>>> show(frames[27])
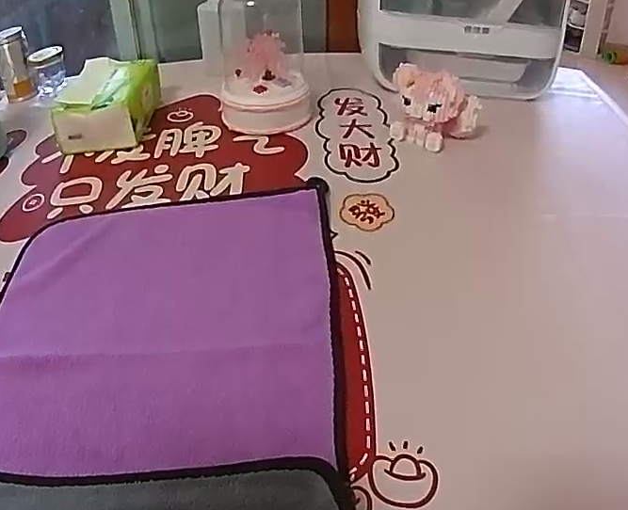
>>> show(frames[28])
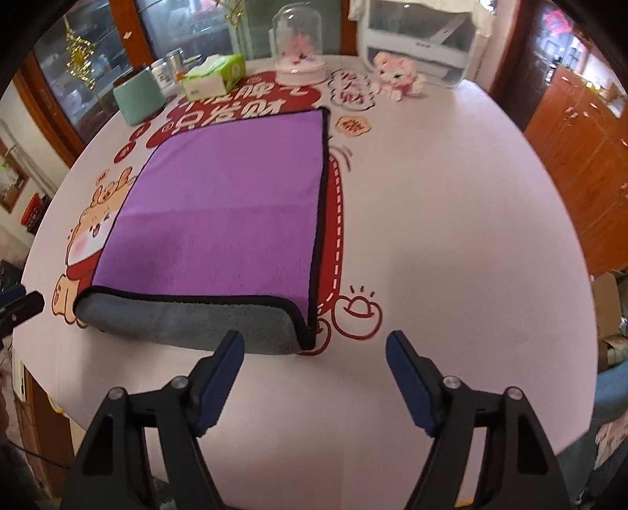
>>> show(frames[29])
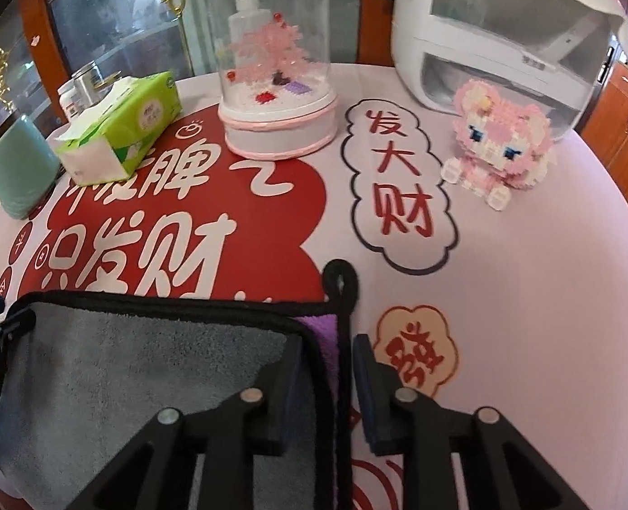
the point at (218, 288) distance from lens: 15.9 cm
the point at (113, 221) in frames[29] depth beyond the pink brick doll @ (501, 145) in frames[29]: 4.4 cm
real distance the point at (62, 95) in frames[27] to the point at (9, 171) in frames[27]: 11.1 cm
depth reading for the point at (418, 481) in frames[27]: 33.0 cm
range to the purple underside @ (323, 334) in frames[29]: 13.0 cm
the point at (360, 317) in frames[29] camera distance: 14.6 cm
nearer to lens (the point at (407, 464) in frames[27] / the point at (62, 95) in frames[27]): The point at (407, 464) in frames[27]
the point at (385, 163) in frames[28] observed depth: 26.6 cm
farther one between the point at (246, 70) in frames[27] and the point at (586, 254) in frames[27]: The point at (246, 70) in frames[27]
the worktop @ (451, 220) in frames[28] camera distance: 23.3 cm
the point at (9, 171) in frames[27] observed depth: 62.5 cm
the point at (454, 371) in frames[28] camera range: 17.3 cm
